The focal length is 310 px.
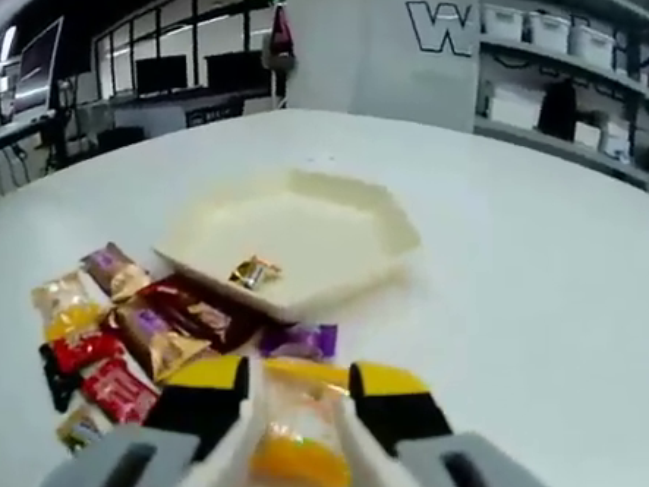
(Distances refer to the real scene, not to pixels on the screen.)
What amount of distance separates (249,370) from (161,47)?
198.49 inches

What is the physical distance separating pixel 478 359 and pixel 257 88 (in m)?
2.878

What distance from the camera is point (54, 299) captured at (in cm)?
15.5

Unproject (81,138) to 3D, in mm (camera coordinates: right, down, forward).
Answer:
(-3592, -1524, 3301)

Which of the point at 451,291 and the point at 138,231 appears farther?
the point at 138,231

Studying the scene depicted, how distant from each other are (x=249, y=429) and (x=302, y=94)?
106.75 inches

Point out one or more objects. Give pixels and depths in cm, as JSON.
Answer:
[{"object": "orange-yellow filling", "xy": [302, 445], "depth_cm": 10.6}, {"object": "shallow cream six-sided tray", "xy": [368, 236], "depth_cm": 27.2}]

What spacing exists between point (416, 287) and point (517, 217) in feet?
0.754

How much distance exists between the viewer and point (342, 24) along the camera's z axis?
2041mm

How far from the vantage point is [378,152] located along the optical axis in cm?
56.4

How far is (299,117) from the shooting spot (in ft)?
3.001

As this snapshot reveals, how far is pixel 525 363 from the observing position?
15.8 centimetres

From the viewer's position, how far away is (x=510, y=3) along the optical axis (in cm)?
145.0

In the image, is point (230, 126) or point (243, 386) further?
point (230, 126)

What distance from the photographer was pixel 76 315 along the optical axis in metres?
0.157

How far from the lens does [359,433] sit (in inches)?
2.62

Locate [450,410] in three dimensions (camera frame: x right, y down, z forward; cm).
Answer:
(6.9, 9.0, 13.7)

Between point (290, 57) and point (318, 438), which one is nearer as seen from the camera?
point (318, 438)
